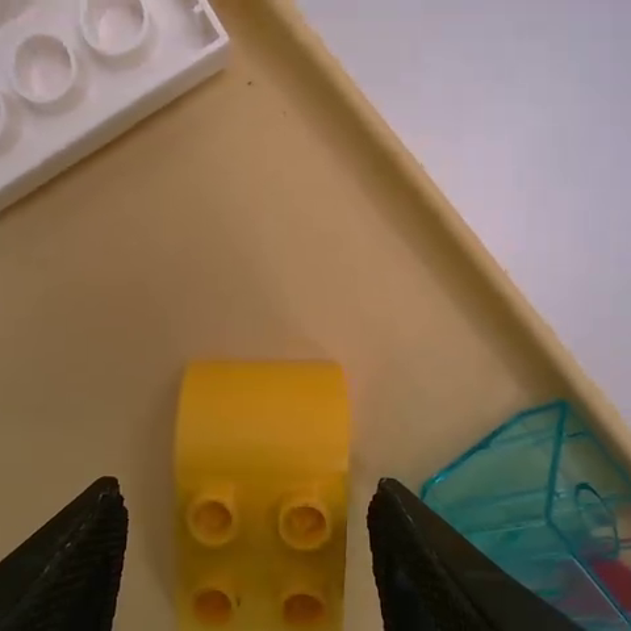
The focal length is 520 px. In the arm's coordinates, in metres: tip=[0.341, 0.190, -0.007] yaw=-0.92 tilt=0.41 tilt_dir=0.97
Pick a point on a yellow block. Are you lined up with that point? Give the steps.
Yellow block: pixel (260, 435)
Going straight down, the gripper lands at: (245, 506)
Error right in the image ≈ 0.004 m
Error up in the image ≈ 0.017 m
Image right, in the arm's axes = (cos(yaw), sin(yaw)) = (cos(-0.92), sin(-0.92)) = (0.606, -0.796)
Image up, in the arm's axes = (-sin(yaw), cos(yaw)) = (0.796, 0.606)
Move = error right * image right + error up * image up = 0.004 * (0.606, -0.796) + 0.017 * (0.796, 0.606) = (0.016, 0.007) m
Goal = tip + move = (0.341, 0.190) + (0.016, 0.007) = (0.357, 0.197) m
Length of the move = sqrt(0.016^2 + 0.007^2) = 0.017 m
Lined up (within 0.02 m)? 0.017 < 0.02, so yes
